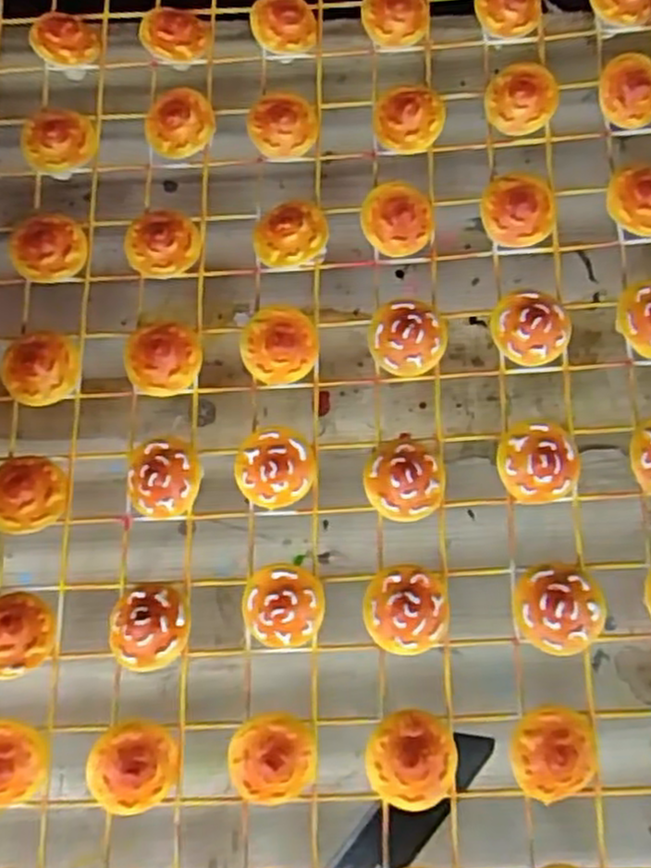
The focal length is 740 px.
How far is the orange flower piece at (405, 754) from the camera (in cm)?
16.6
